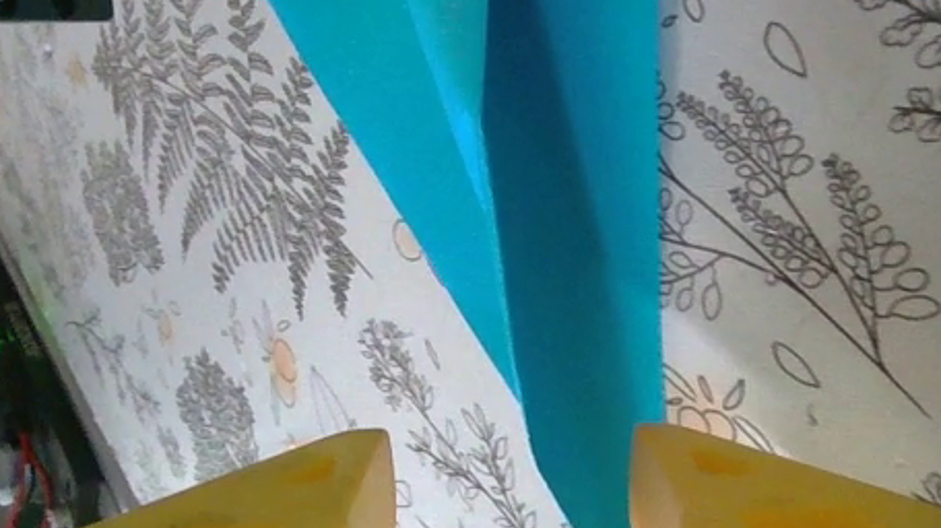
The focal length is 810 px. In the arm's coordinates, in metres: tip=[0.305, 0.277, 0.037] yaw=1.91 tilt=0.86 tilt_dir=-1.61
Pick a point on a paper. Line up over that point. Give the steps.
Paper: pixel (549, 182)
Spot straight below the gripper: (636, 401)
Error right in the image ≈ -0.013 m
Error up in the image ≈ 0.029 m
Image right, in the arm's axes = (cos(yaw), sin(yaw)) = (cos(1.91), sin(1.91)) = (-0.333, 0.943)
Image up, in the arm's axes = (-sin(yaw), cos(yaw)) = (-0.943, -0.333)
Move = error right × image right + error up × image up = -0.013 × (-0.333, 0.943) + 0.029 × (-0.943, -0.333) = (-0.023, -0.022) m
New position = tip + move = (0.305, 0.277) + (-0.023, -0.022) = (0.282, 0.255) m
Distance to move = √((-0.023)² + (-0.022)²) = 0.032 m
Lined up already (within 0.02 m)? 0.032 ≥ 0.02, so no
